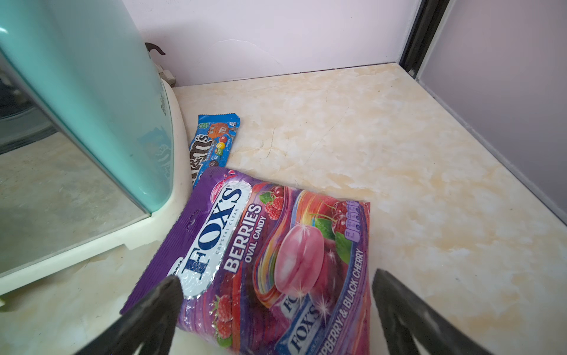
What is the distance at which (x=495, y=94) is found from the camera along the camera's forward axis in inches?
10.91

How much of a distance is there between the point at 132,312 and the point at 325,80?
1.227 feet

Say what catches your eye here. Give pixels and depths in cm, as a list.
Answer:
- mint toaster [91, 92]: 11.0 cm

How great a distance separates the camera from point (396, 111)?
0.285 metres

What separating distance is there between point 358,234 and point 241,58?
37.7cm

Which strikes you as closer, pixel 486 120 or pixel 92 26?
pixel 92 26

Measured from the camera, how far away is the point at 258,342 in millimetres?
119

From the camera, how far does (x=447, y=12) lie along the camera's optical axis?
339 millimetres

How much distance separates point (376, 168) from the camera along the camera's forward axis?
22.5 cm

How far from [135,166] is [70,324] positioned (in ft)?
0.422

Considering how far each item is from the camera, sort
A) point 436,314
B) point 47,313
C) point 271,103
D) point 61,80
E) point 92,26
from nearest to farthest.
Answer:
point 436,314 < point 61,80 < point 92,26 < point 47,313 < point 271,103

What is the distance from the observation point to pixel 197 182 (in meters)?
0.220

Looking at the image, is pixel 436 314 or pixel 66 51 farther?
pixel 66 51

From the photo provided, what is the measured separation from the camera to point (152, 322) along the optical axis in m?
0.072

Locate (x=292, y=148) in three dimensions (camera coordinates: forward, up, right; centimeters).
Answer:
(25.5, 2.7, 2.0)

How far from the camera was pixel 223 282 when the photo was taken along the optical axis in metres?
0.140

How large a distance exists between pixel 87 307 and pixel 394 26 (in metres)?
0.568

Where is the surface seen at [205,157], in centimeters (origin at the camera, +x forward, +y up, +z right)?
(24.5, 1.5, -8.7)
